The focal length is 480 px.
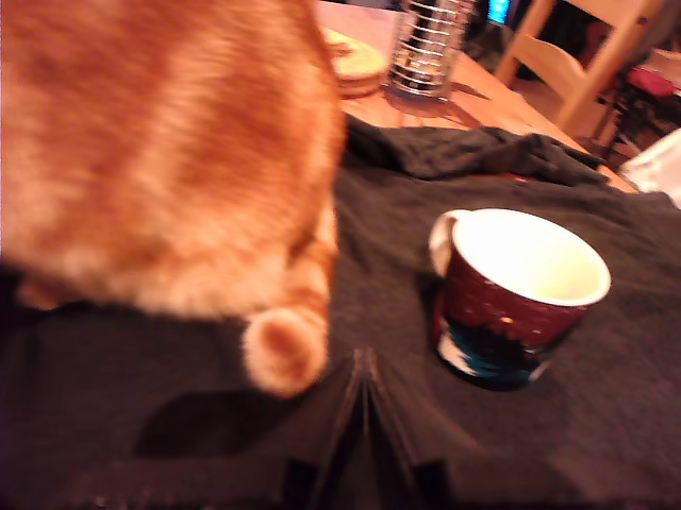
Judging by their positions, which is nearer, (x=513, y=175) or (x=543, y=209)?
(x=543, y=209)

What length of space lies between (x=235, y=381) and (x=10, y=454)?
0.328ft

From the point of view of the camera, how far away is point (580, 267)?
0.894 ft

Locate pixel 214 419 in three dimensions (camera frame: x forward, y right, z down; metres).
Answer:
(0.235, -0.063, 0.078)

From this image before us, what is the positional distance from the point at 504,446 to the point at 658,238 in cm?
30.1

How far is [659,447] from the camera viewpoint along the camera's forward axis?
0.266 m

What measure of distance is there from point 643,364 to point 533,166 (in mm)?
254

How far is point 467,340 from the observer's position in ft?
0.872

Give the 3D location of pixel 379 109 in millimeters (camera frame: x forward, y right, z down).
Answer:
(600, 44, -186)

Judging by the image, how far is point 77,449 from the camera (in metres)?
0.213

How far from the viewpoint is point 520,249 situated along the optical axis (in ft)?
0.970

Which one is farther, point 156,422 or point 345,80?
point 345,80

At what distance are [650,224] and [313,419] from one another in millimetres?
475

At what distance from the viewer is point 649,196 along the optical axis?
0.495m

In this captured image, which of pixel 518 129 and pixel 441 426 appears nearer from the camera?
pixel 441 426

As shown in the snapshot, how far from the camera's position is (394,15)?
1012 mm

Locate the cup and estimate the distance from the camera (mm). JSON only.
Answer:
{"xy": [518, 291], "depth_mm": 232}

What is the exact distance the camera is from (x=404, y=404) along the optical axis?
95 millimetres
